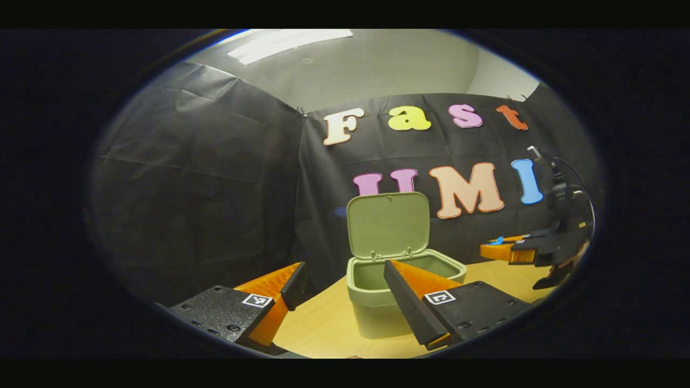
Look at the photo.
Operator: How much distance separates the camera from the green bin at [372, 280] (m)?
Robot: The range from the camera to the green bin at [372, 280] is 0.365 m.
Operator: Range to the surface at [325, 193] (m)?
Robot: The surface at [325, 193] appears at a camera distance of 0.945 m.
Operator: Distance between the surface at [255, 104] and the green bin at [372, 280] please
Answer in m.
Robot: The estimated distance from the green bin at [372, 280] to the surface at [255, 104] is 1.044 m.
